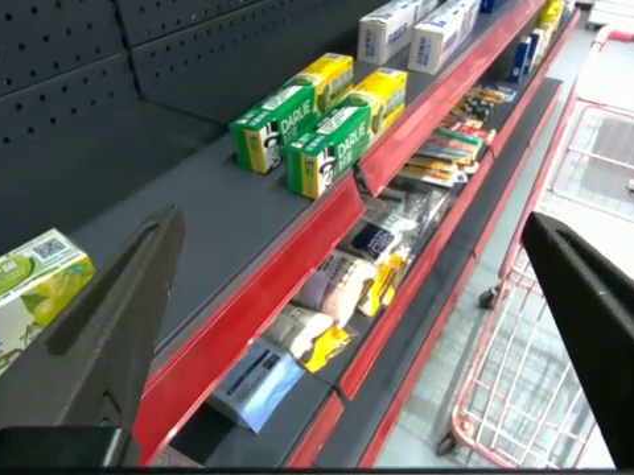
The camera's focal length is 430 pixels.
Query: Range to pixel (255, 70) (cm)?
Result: 59cm
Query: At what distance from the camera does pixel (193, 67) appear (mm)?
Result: 598mm
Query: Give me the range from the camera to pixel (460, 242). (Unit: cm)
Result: 146cm
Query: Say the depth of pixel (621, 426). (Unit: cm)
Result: 8cm
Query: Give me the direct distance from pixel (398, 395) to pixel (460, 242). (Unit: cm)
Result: 61cm
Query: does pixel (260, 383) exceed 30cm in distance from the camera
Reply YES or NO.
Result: YES
